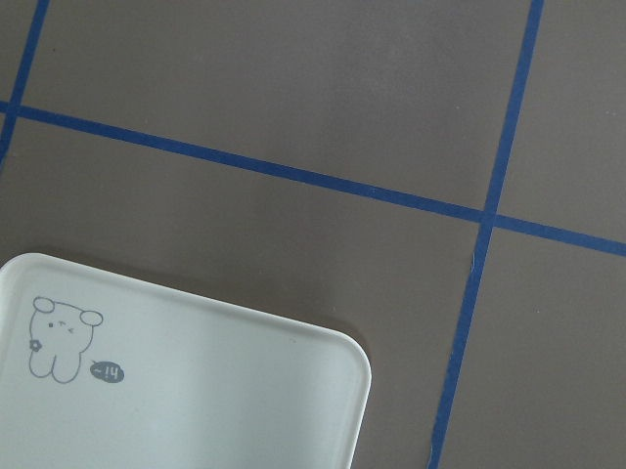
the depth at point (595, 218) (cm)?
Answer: 35.7 cm.
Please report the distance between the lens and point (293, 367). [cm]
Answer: 35.9 cm.
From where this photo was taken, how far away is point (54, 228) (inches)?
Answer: 14.8 in.
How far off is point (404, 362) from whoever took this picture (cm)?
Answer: 35.9 cm.
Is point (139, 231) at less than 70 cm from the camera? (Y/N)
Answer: Y.
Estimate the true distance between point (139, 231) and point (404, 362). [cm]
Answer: 24.1 cm.
